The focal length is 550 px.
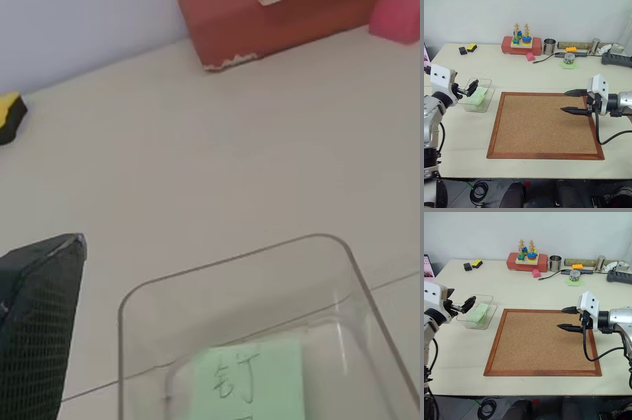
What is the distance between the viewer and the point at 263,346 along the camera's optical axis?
241mm

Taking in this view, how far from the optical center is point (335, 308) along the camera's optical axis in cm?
26.2

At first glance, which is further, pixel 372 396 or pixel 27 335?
pixel 372 396

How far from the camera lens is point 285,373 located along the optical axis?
9.01 inches

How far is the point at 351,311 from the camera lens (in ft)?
0.85

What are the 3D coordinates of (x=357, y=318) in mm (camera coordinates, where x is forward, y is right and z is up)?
(255, 69, -51)

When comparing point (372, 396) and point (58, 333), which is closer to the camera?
point (58, 333)

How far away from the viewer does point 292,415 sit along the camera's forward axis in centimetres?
21.4

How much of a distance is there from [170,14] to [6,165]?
0.24 metres

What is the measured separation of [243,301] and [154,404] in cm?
7.0

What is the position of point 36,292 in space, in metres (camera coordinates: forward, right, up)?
(0.076, -0.024, -0.012)

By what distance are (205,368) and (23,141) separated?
347 millimetres

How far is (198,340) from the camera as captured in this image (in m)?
0.26

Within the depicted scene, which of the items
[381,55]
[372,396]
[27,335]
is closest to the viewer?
[27,335]

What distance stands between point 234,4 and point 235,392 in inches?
14.21

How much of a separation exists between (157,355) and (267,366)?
5.4cm

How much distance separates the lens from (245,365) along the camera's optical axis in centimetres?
23.6

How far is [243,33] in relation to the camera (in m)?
0.48

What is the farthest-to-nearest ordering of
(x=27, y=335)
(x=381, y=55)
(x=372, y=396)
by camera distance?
(x=381, y=55)
(x=372, y=396)
(x=27, y=335)

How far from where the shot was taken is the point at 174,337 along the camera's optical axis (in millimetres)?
266

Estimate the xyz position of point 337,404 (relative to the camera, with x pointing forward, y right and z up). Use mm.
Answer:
(227, 54, -82)

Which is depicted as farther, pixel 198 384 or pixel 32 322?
pixel 198 384

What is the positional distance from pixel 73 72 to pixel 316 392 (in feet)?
1.57
